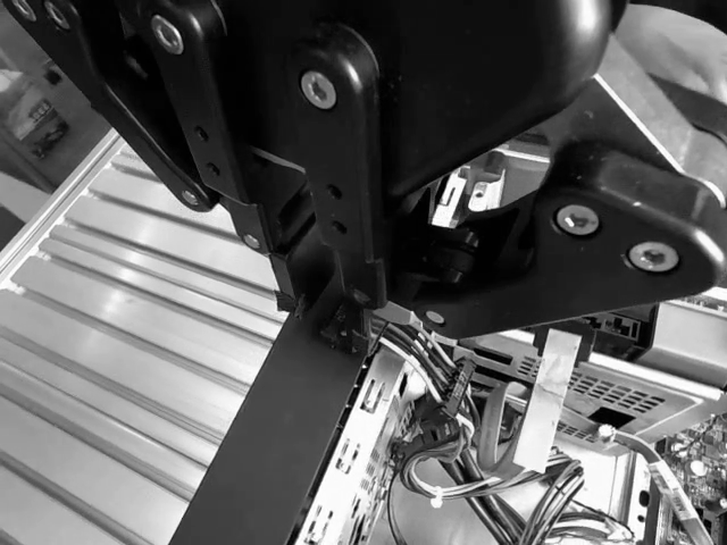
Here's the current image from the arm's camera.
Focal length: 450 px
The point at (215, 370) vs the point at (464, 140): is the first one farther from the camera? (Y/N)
Y.
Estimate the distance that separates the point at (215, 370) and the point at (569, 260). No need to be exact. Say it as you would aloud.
Three hundred thirty-six millimetres.
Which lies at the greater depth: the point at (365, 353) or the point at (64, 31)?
The point at (365, 353).
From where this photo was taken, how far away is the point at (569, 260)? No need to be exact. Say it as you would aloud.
Seventy-six millimetres.
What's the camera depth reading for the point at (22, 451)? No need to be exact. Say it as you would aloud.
Three hundred fifty-four millimetres.
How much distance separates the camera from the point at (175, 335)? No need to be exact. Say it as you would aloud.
Three hundred eighty-four millimetres.
